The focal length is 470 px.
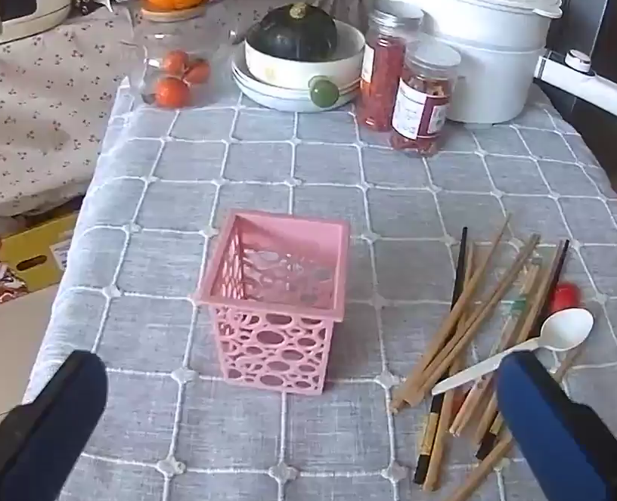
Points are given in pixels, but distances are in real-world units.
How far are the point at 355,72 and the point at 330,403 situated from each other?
0.37m

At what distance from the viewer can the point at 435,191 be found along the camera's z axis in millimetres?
466

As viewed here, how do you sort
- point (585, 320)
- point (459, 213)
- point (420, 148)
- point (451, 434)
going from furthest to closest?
1. point (420, 148)
2. point (459, 213)
3. point (585, 320)
4. point (451, 434)

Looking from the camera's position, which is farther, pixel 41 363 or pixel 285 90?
pixel 285 90

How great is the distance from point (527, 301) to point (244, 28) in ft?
1.89

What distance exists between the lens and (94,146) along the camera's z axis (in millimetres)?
669

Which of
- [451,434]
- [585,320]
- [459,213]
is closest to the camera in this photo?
[451,434]

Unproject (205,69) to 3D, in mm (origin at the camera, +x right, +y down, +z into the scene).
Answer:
(-137, -240, 574)

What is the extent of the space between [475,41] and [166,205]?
0.37 metres

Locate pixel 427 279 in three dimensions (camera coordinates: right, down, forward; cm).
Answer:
(10.1, 2.5, 38.8)

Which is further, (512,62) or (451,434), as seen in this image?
(512,62)

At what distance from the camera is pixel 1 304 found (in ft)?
2.27

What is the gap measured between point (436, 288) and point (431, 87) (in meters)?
0.21

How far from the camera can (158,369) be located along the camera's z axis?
1.039 feet

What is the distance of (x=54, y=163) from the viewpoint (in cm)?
63.2

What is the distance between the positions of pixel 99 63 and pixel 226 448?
57.2cm

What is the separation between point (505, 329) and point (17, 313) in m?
0.74

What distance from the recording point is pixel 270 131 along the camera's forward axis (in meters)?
0.52

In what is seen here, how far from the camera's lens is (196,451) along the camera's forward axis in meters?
0.28

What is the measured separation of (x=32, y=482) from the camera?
0.219 ft

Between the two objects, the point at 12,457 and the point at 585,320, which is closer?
the point at 12,457

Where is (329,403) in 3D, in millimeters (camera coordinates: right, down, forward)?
(14, 106, 308)

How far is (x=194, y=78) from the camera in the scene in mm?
572
